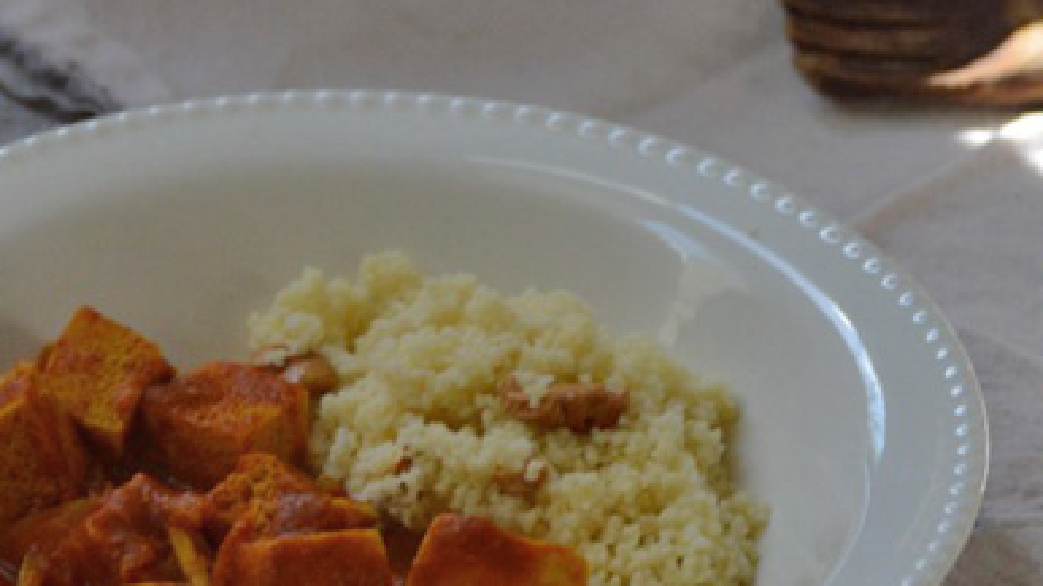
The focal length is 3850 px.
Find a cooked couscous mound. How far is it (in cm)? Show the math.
Position in the image: (530, 438)
Opposite edges: (287, 287), (747, 573)
Span in pixels = √((747 - 287)² + (573 - 287)²) = 542 px
Real span ≈ 9.5 cm
Distance = focal length × real span / span in pixels = 3850 × 9.5 / 542 = 67.5 cm
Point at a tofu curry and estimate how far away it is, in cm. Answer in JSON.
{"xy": [247, 557], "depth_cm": 62.6}
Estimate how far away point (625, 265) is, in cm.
72.0
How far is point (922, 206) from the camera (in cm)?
80.1
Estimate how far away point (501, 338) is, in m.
0.69
